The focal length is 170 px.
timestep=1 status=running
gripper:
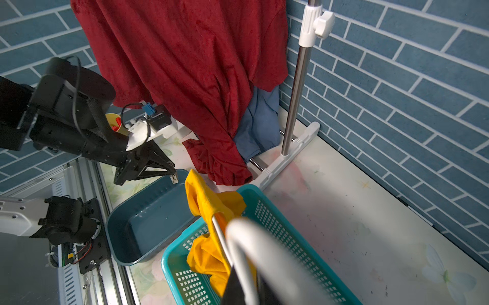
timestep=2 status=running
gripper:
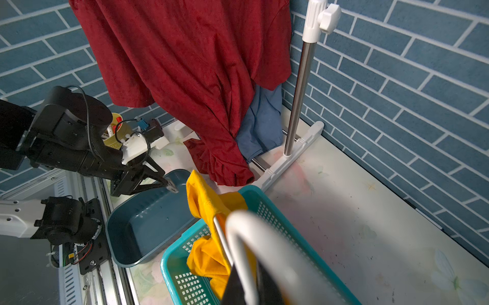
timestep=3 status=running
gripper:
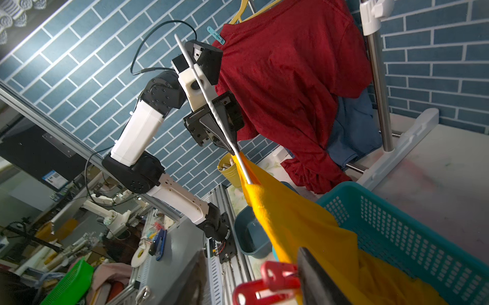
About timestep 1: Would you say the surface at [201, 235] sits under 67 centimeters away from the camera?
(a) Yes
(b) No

a

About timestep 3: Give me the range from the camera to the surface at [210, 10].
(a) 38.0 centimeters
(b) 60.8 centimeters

b

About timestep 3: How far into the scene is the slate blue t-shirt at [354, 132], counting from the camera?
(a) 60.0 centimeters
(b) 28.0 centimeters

a

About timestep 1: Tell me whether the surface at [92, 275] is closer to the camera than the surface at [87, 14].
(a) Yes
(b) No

b

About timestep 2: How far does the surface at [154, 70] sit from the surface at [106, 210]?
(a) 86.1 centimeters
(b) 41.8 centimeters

b

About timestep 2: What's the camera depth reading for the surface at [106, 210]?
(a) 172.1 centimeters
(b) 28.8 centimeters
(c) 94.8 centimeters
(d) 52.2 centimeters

d

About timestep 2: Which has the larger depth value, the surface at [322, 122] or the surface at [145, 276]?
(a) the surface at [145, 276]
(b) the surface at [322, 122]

b

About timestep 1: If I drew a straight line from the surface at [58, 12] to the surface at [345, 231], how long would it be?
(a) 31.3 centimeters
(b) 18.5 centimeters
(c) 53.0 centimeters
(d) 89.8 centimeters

d

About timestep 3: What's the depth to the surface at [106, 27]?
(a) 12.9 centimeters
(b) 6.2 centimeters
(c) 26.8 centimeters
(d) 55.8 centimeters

d

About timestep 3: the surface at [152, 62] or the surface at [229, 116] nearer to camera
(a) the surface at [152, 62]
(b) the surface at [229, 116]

b

